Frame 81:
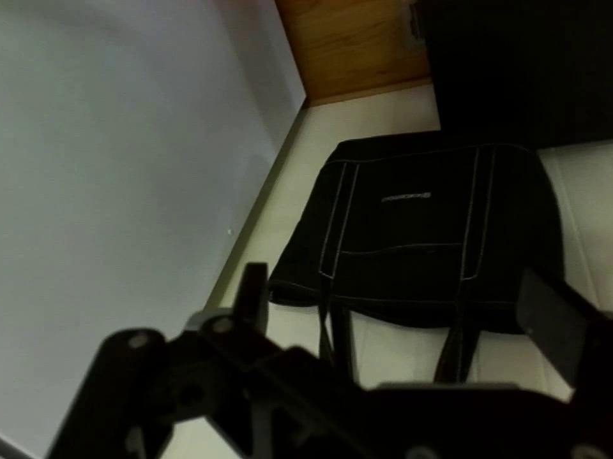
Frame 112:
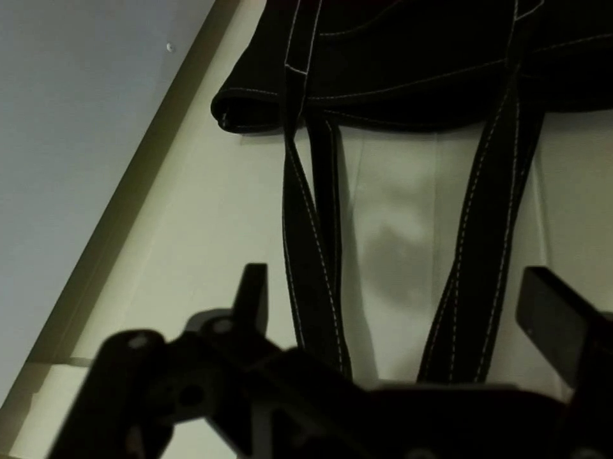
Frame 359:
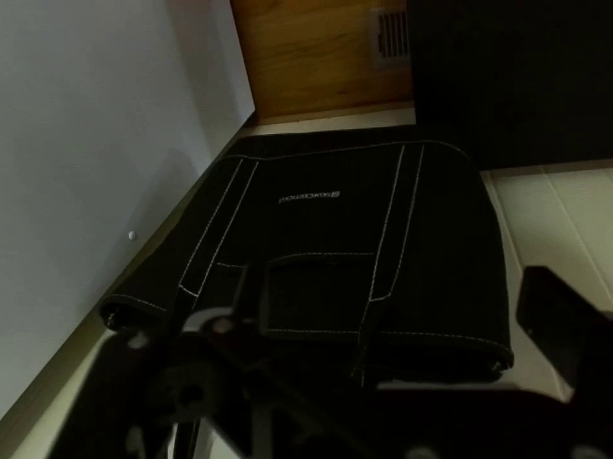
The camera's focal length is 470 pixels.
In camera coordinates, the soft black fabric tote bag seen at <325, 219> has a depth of 55.3 centimetres.
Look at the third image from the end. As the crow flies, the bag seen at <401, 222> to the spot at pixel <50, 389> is 52.8 centimetres.
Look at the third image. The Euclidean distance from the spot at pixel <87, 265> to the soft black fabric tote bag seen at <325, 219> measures 30.4 centimetres.
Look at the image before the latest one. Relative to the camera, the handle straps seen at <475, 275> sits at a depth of 32.1 centimetres.
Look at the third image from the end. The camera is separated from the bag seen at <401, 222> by 74.2 centimetres.
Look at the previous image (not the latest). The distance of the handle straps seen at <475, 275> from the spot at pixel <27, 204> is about 41.6 centimetres.
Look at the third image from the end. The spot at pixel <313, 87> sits 143.2 centimetres from the camera.
